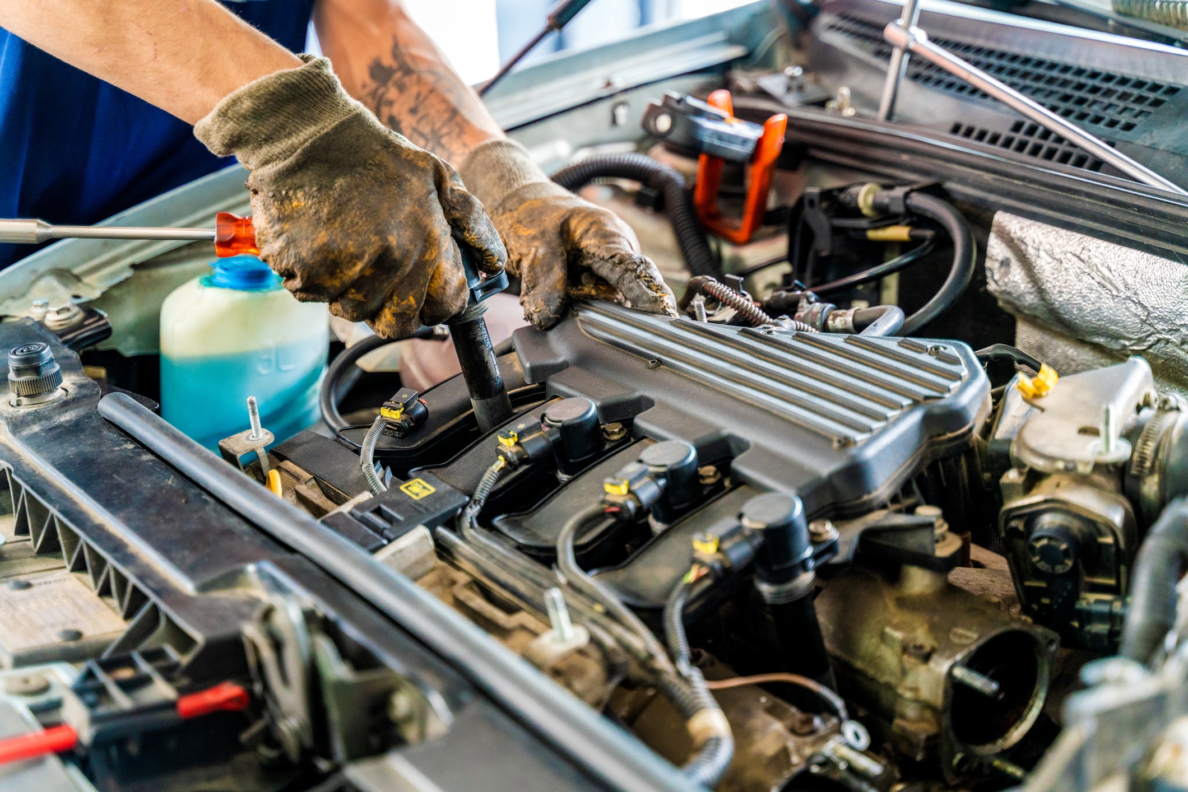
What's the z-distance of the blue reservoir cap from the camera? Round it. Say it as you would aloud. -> One hundred twenty-eight centimetres
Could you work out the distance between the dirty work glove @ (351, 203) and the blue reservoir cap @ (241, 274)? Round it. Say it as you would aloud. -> Twenty-nine centimetres
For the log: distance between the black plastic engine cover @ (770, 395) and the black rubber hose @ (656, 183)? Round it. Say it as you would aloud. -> Sixty-two centimetres
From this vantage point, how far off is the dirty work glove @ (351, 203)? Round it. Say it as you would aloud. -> One hundred two centimetres
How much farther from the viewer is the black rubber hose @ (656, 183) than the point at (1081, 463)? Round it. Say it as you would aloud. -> Sixty-five centimetres
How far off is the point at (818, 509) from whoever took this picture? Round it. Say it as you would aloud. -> Ninety-one centimetres
